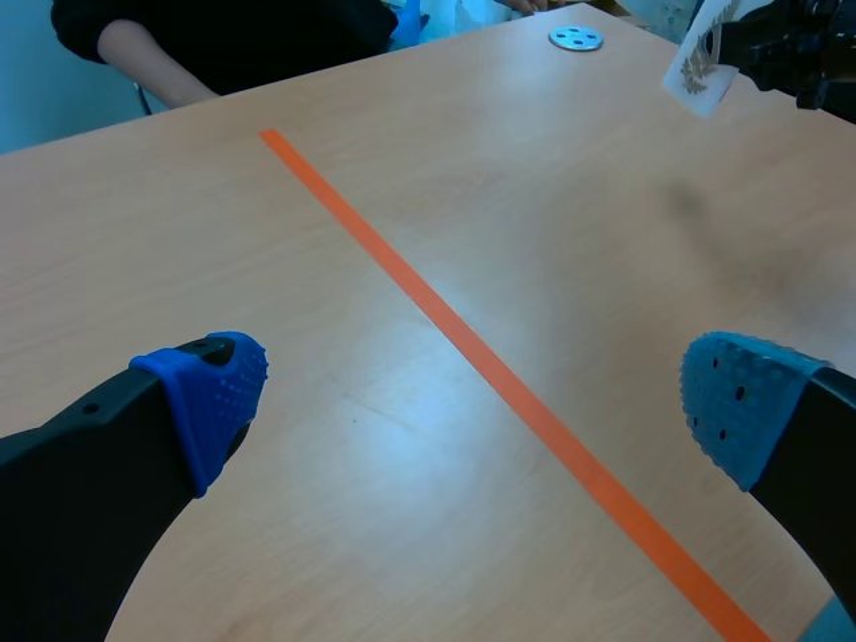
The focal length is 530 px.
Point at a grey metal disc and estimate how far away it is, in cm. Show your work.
Pixel: (575, 39)
Endpoints: (549, 38), (602, 38)
Apparent size = 602 - 549 = 53 px
Actual size ≈ 7.7 cm
Distance = focal length · actual size / apparent size = 530 · 7.7 / 53 = 77.0 cm
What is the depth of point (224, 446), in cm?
9.8
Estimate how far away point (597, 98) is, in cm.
63.5
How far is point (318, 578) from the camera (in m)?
0.278
